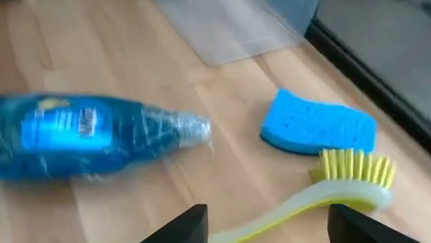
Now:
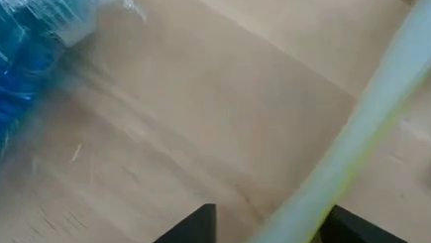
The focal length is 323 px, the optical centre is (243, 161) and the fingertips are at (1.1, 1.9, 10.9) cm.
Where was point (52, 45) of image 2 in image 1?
[175, 143]
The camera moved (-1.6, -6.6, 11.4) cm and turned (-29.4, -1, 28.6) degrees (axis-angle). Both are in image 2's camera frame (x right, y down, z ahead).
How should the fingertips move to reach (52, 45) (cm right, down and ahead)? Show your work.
In image 1: (175, 143)
Lens distortion: small
Corrected for the turn = (175, 143) rotated by (29.4, 1, -28.6) degrees = (126, 6)
Shift in x = 126 - 52 = 74 px
Pixels from centre = 126 - 243 = -117 px
Depth = (focal length * move right - pixels from centre * move ahead) / shift = (323 * (-1.6) - (-117) * 11.4) / 74 = (-516.8 - (-1333.8)) / 74 = 817 / 74 = 11.0 cm
Right of the camera = (x - centre x) * depth / focal length = (52 - 243) * 11.0 / 323 = -6.5 cm
Down from the camera = (y - centre y) * depth / focal length = (45 - 161) * 11.0 / 323 = -4.0 cm
From the fingertips = (right, down, depth) - fingertips = (-6.5, -4.0, 11.0) - (1.1, 1.9, 10.9) = (-7.6, -5.9, 0.1) cm
Would the fingertips close on that exact spot? no
